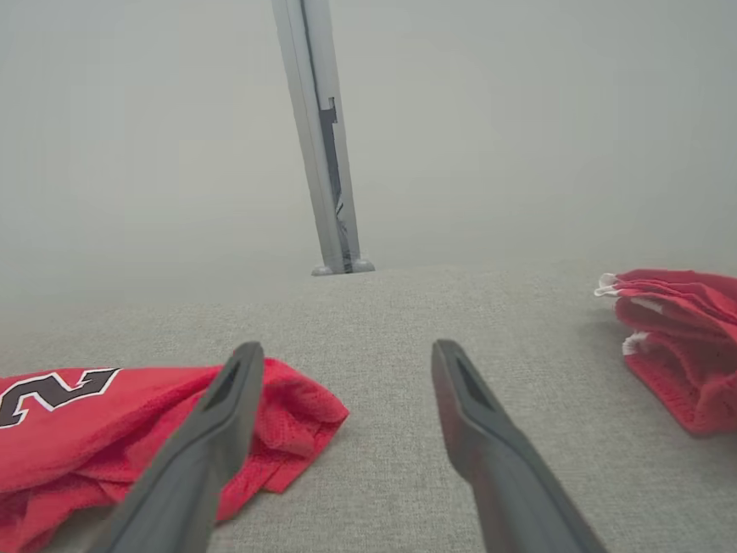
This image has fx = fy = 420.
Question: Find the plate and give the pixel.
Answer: I don't see a plate.

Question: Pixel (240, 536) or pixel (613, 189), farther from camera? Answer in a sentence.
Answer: Pixel (613, 189) lies farther out.

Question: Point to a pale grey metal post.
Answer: (317, 130)

